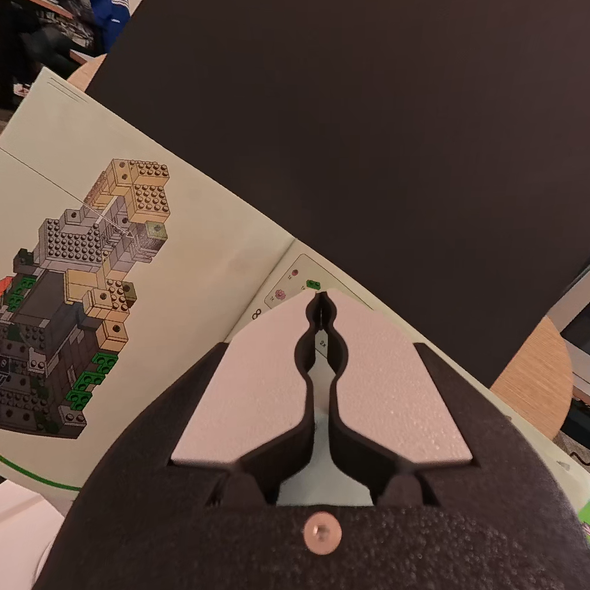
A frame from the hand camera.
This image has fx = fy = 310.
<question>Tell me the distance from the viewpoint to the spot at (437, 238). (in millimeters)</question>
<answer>152</answer>
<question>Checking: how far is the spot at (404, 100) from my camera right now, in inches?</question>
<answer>6.4</answer>
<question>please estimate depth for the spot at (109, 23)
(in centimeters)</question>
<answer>318.4</answer>
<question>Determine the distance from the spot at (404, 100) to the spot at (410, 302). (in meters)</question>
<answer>0.104</answer>
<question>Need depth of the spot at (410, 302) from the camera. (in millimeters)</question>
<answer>151</answer>
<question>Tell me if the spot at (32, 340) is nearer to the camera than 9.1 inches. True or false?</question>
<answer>True</answer>
